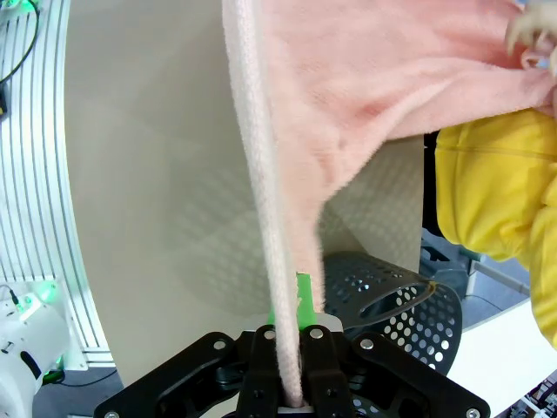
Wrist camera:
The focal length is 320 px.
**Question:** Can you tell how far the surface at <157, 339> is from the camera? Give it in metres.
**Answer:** 0.492 m

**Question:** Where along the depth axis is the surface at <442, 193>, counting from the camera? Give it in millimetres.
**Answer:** 521 mm

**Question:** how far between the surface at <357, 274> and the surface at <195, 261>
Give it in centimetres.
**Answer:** 24.5 cm

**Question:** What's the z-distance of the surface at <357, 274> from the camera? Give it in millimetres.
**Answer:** 404 mm

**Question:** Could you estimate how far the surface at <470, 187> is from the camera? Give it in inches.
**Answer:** 17.6 in

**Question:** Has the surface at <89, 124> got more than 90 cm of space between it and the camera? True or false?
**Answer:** False

